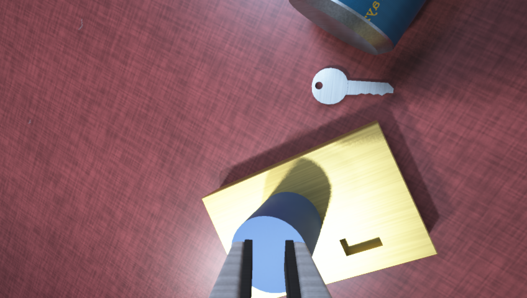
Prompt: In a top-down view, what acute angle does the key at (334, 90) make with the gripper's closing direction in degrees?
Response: 13 deg

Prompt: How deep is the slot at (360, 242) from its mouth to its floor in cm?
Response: 0.6 centimetres

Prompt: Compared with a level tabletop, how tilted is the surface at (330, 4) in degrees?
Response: 44 deg

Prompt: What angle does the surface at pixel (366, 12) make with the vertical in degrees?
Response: 61 deg

